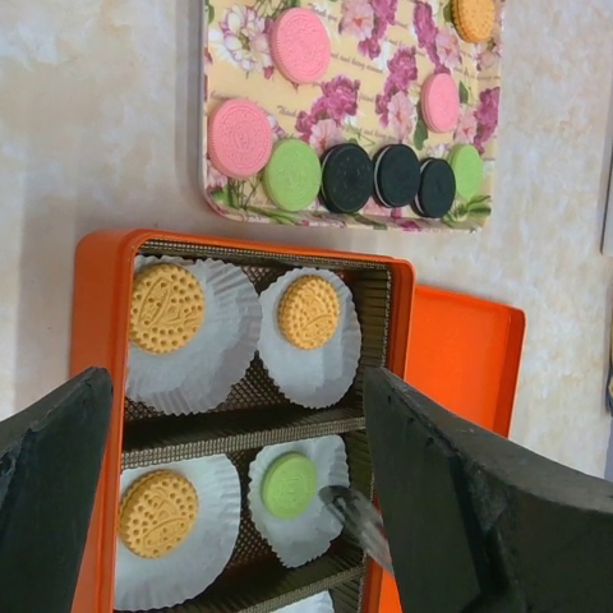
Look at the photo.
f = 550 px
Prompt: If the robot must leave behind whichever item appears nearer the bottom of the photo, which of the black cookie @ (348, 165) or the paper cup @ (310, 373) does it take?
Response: the black cookie

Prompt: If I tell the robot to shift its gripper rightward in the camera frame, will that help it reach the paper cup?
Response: yes

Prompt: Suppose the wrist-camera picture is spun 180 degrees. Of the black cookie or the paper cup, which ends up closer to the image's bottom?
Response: the black cookie

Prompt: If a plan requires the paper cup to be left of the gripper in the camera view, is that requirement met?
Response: no

